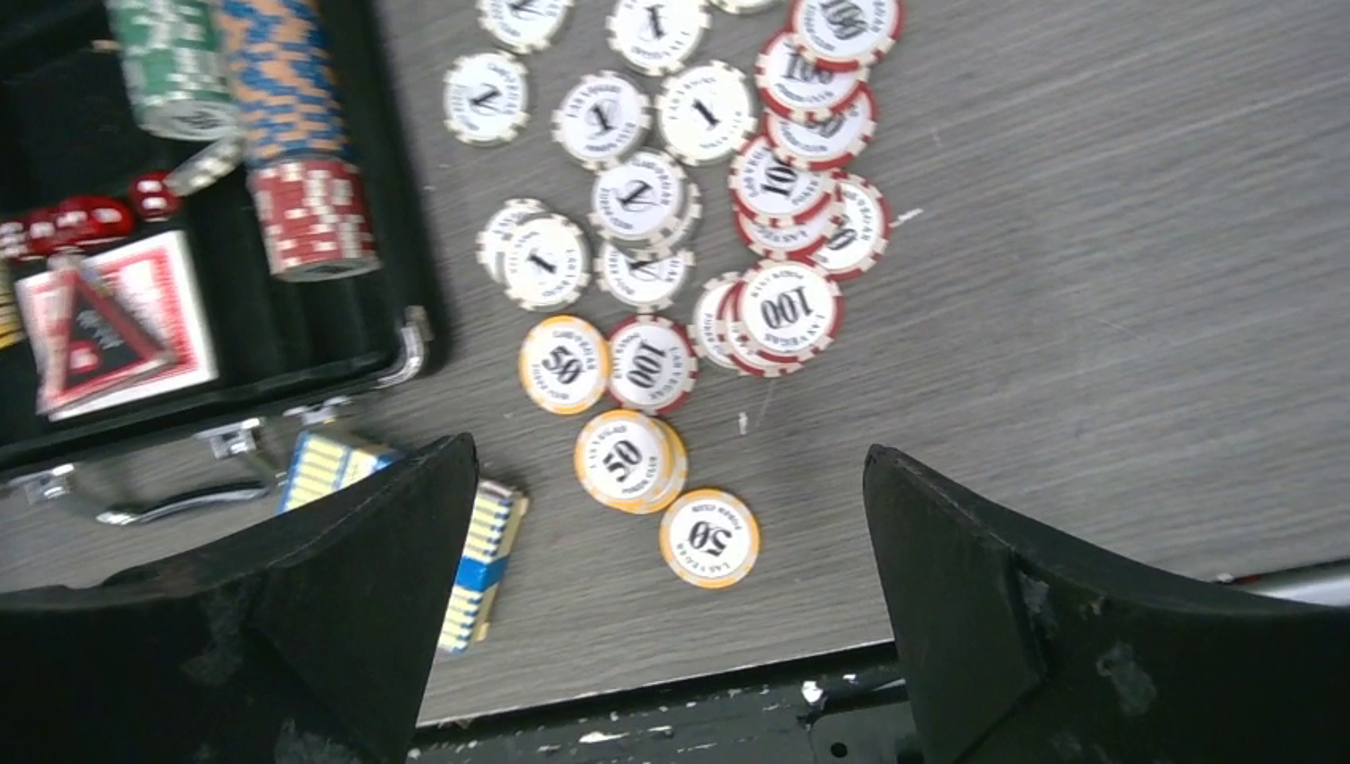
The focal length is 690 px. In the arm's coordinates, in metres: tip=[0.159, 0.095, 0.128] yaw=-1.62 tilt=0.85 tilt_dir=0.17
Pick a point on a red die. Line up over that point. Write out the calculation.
Red die: pixel (156, 202)
Going straight down, the gripper lands at: (746, 408)
Offset right in the image ~ -0.245 m
Offset up in the image ~ 0.084 m
Image right, in the arm's axes = (cos(yaw), sin(yaw)) = (cos(-1.62), sin(-1.62)) = (-0.049, -0.999)
Image up, in the arm's axes = (-sin(yaw), cos(yaw)) = (0.999, -0.049)
Move = offset right * image right + offset up * image up = -0.245 * (-0.049, -0.999) + 0.084 * (0.999, -0.049) = (0.096, 0.241) m
Target = tip + move = (0.159, 0.095) + (0.096, 0.241) = (0.255, 0.336) m
Length of the move = sqrt(0.096**2 + 0.241**2) = 0.259 m
Lined up to begin with (within 0.02 m)? 0.259 >= 0.02, so no
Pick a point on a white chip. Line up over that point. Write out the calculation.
White chip: pixel (484, 78)
Going straight down, the gripper lands at: (746, 408)
Offset right in the image ~ -0.107 m
Offset up in the image ~ 0.133 m
Image right, in the arm's axes = (cos(yaw), sin(yaw)) = (cos(-1.62), sin(-1.62)) = (-0.049, -0.999)
Image up, in the arm's axes = (-sin(yaw), cos(yaw)) = (0.999, -0.049)
Move = offset right * image right + offset up * image up = -0.107 * (-0.049, -0.999) + 0.133 * (0.999, -0.049) = (0.138, 0.100) m
Target = tip + move = (0.159, 0.095) + (0.138, 0.100) = (0.297, 0.195) m
Length of the move = sqrt(0.138**2 + 0.100**2) = 0.170 m
Lined up to begin with (within 0.02 m)? 0.170 >= 0.02, so no
